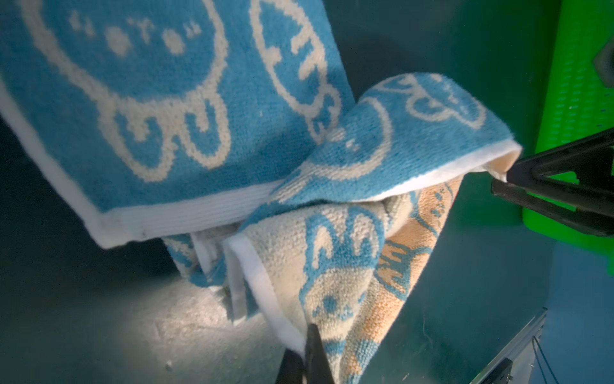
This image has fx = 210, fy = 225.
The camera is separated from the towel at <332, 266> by nine centimetres.
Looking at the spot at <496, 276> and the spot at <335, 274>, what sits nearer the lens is the spot at <335, 274>.
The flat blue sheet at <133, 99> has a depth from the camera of eight centimetres.
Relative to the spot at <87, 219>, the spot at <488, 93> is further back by fourteen centimetres.
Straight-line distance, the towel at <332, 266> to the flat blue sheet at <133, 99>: ten centimetres.
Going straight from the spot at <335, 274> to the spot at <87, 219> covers ten centimetres.
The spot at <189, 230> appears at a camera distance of nine centimetres.
